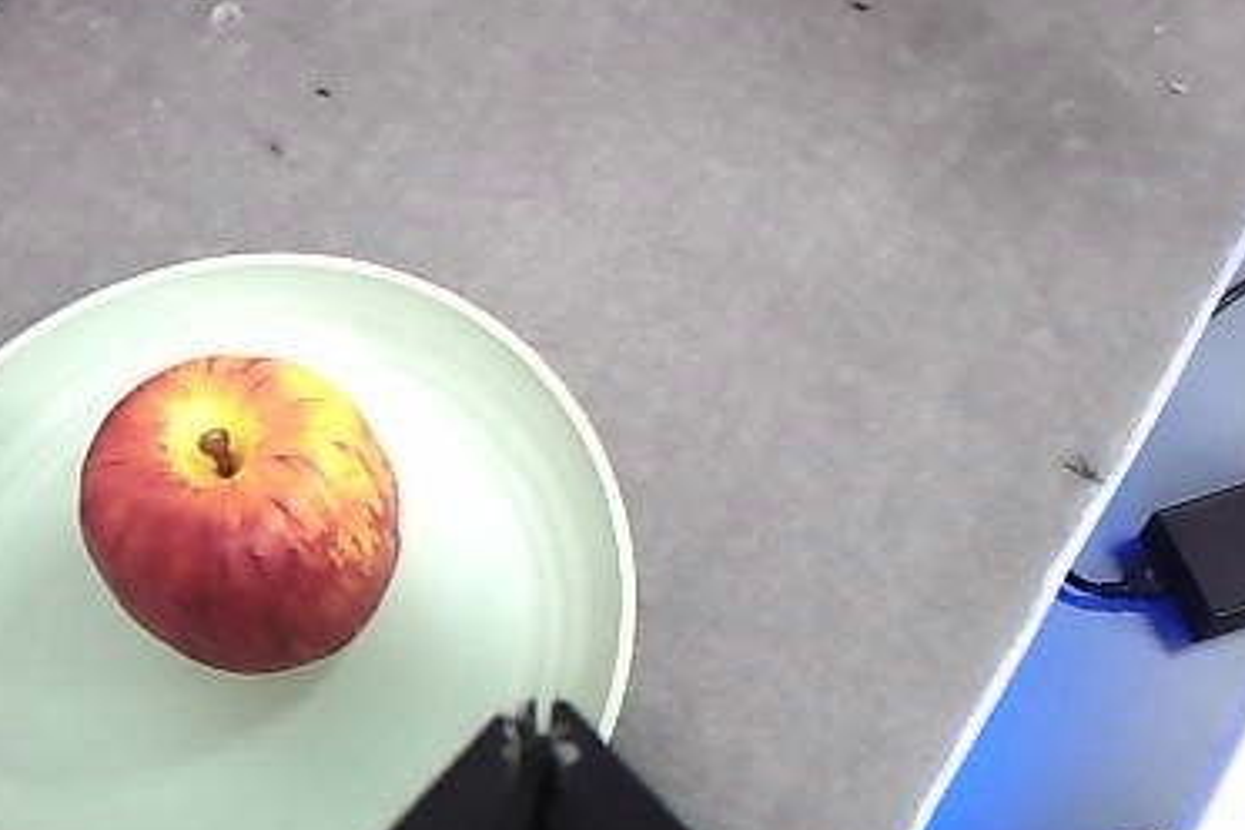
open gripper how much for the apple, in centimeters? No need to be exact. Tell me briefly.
Somewhere near 7 centimeters.
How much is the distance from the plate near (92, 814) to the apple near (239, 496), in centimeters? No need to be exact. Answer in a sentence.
It's about 10 centimeters.
